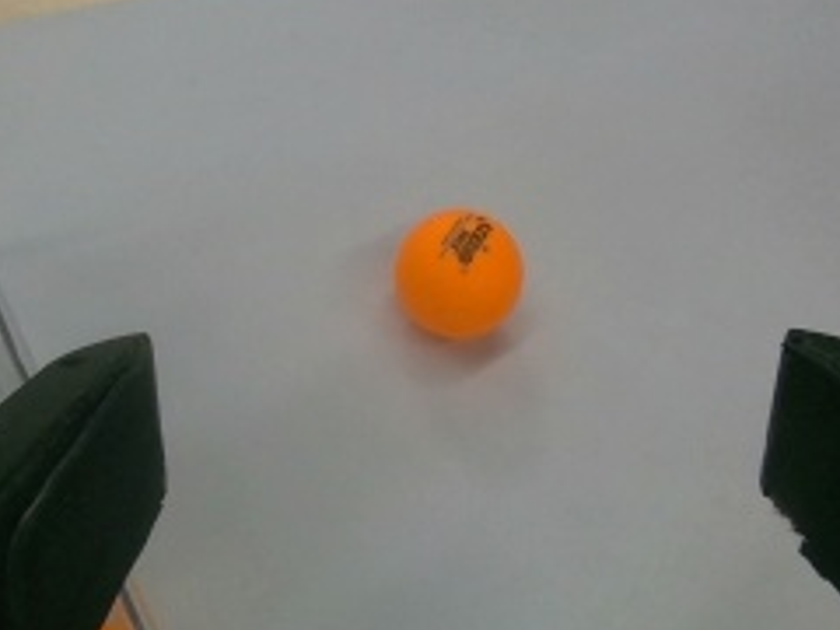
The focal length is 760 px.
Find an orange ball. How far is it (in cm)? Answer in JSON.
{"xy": [460, 274], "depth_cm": 21.9}
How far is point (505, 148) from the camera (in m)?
0.310
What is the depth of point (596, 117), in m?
0.334
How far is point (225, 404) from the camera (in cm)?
22.1
